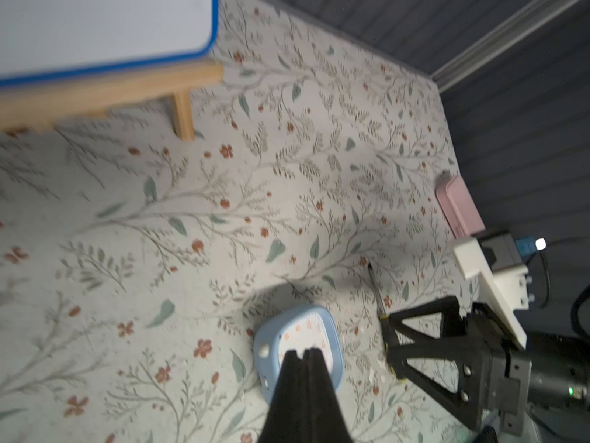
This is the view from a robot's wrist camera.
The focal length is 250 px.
What distance is pixel <123, 237> from the camera at? Report lengths in meters. Round it. Answer: 0.22 metres
I want the one farther from the camera, pixel <370, 38> or pixel <69, 373>. Answer: pixel <370, 38>
Depth estimate for pixel <168, 392>, please. Report lengths in meters. Round it. Answer: 0.22 metres
Quick sanity check: pixel <235, 161> more than 0.6 metres out from the camera? Answer yes or no. Answer: no
Quick one: pixel <382, 77> nearer the lens than pixel <149, 112>? Answer yes or no. Answer: no
how far is pixel <69, 373> from pixel <149, 112> in real life
Report lengths in meters. Round it. Answer: 0.22 metres
